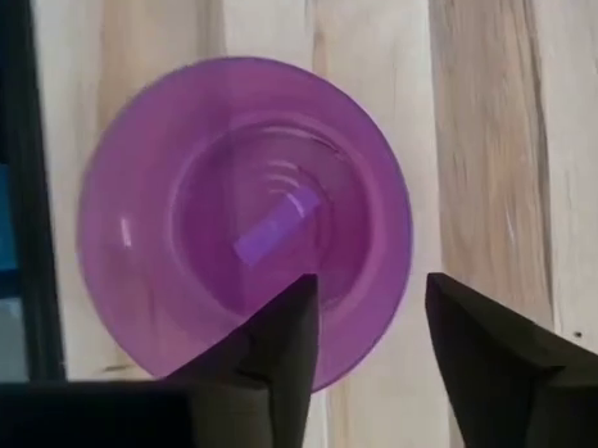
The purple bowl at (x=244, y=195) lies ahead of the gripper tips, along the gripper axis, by 3.5 inches.
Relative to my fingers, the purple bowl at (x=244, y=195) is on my left.
